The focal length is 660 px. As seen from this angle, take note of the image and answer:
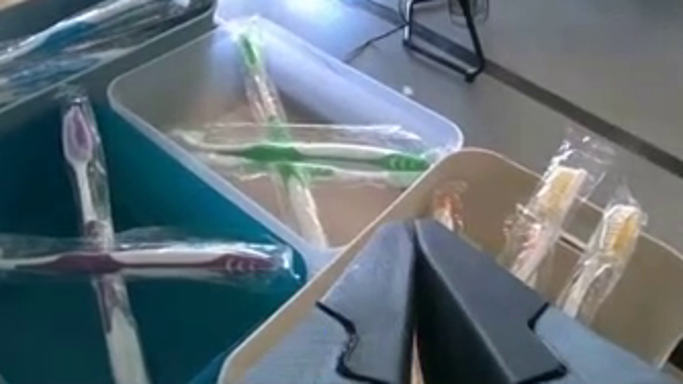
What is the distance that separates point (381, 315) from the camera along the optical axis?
7.3 cm

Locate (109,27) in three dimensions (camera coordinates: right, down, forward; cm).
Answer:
(-15.6, -11.1, 44.0)

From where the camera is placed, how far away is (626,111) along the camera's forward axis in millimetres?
1937

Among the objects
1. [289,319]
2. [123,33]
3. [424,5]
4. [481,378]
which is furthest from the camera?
[424,5]

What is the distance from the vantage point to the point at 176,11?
447mm

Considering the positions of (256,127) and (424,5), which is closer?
(256,127)

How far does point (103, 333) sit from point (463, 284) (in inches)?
11.97

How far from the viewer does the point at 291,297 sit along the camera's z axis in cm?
27.7

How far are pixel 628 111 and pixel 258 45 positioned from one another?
1.759 m

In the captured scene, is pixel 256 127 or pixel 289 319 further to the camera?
pixel 256 127

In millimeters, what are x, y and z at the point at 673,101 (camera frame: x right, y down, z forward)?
(1025, -280, 1990)

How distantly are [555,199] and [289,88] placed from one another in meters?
0.204

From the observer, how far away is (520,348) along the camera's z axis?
6.6 cm

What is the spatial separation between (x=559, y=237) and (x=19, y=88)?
35.4cm

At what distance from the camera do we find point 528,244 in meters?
0.319

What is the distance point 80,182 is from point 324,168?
0.136m

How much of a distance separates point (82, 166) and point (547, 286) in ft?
0.795

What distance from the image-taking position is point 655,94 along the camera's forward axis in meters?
2.008

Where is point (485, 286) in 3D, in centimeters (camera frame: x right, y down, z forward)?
(1.7, 1.1, 8.0)

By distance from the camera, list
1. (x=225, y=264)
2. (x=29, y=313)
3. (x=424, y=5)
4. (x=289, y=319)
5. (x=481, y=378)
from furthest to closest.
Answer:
(x=424, y=5)
(x=29, y=313)
(x=225, y=264)
(x=289, y=319)
(x=481, y=378)

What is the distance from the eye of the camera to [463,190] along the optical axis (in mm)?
348

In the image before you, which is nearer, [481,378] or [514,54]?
[481,378]

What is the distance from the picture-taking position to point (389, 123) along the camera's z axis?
41.5 centimetres
